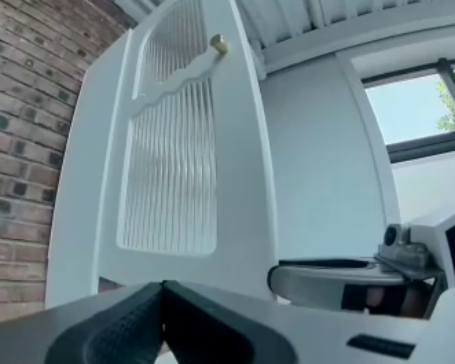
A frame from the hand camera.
Could you estimate how far the door at (175, 165) is from the camera? Answer: I'd say 11 inches.
Which is nearer to us in this shot, pixel (234, 66) or pixel (302, 34)? Answer: Pixel (234, 66) is closer.
Does pixel (264, 219) fall at a range of less than 4.2 inches from the camera? Answer: no
From the camera, how far is pixel (259, 279)? Answer: Looks like 7 inches.
